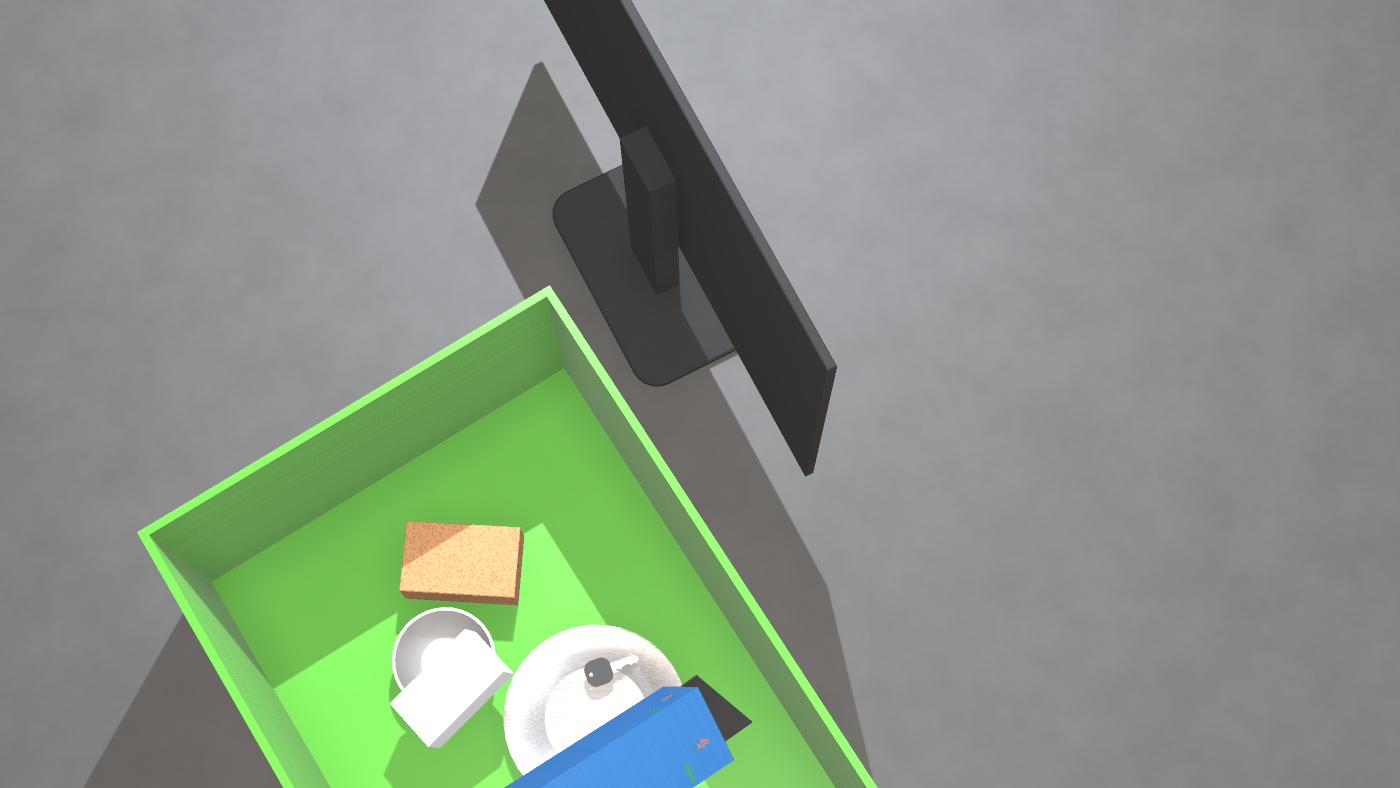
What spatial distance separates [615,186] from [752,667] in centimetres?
48.9

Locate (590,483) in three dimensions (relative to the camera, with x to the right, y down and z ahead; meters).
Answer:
(-0.103, 0.085, 1.877)

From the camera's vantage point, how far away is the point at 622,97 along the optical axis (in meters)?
1.732

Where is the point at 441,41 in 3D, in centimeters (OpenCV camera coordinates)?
(-26.1, -35.6, 200.4)

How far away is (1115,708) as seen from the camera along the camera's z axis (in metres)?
1.822

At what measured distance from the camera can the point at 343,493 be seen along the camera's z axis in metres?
1.850

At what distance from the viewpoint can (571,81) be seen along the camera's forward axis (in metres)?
1.992

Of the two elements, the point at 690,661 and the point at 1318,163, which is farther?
the point at 1318,163

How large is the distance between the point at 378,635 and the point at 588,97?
22.52 inches

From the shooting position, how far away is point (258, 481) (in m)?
1.685

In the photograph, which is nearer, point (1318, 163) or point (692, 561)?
point (692, 561)

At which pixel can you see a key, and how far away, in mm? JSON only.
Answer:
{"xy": [605, 669], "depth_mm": 1812}

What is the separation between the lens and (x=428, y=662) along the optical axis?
182.8 cm

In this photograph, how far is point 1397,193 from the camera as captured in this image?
1958 mm

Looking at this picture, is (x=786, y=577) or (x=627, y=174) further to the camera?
(x=786, y=577)

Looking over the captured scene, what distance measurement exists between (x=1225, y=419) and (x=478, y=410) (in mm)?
710

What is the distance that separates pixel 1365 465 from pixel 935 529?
0.414 m

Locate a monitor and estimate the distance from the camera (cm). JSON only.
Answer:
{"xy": [691, 218], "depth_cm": 169.1}

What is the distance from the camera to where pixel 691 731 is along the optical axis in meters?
1.682
